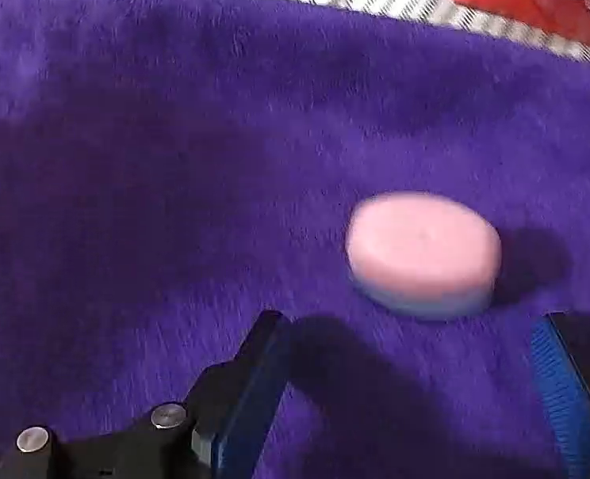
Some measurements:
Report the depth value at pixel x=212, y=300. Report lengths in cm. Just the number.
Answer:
14.2
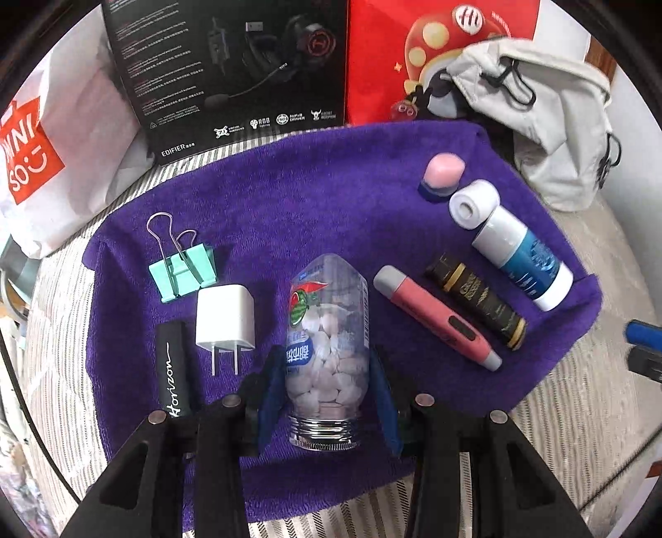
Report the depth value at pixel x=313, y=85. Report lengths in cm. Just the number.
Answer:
18.5
